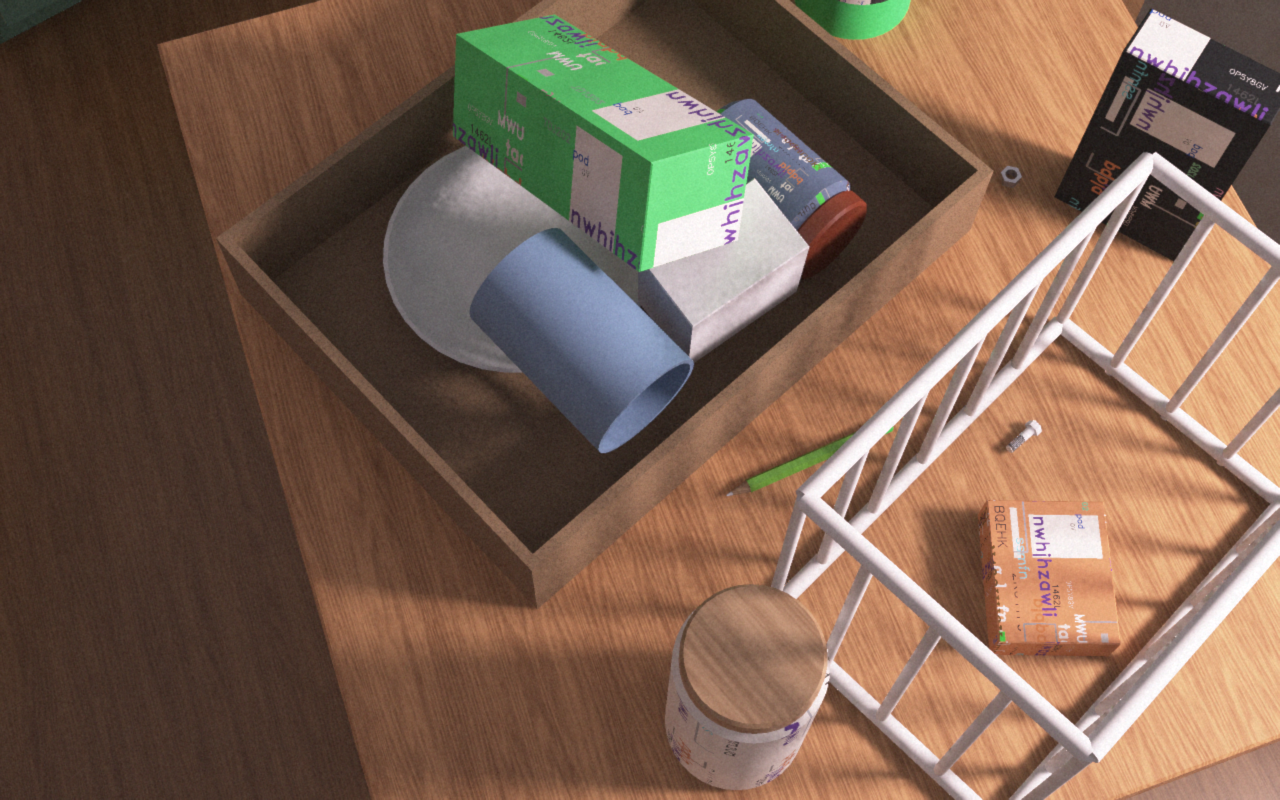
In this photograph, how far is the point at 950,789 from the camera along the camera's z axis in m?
0.937

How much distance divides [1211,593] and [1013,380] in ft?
0.761

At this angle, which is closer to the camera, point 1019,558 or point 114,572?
point 1019,558

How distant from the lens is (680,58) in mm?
1161

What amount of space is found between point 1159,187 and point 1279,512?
0.235 meters

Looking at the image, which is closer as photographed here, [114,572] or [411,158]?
[411,158]

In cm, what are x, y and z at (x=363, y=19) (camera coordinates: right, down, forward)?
(-20.3, -27.9, 117.4)

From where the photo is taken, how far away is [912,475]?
101.8 centimetres

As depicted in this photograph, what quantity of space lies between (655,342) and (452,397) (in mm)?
188

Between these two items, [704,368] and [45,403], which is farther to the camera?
[45,403]

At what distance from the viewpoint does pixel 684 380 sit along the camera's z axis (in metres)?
0.957

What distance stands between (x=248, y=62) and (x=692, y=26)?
1.060ft

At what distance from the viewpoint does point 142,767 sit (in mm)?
1558

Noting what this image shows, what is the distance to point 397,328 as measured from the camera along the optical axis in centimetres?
106.6

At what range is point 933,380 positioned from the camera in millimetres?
829

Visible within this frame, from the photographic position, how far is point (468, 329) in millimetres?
1058

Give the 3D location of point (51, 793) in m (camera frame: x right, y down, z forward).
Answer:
(-0.568, 0.380, 1.546)
